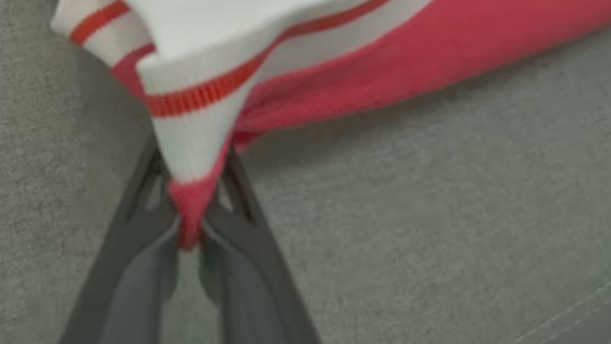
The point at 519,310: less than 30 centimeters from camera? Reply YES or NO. YES.
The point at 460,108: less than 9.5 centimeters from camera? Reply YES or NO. NO.
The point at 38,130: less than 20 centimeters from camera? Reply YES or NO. YES.
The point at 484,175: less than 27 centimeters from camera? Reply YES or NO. YES.
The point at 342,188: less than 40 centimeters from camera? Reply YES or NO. YES.
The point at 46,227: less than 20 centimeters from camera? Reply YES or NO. YES.
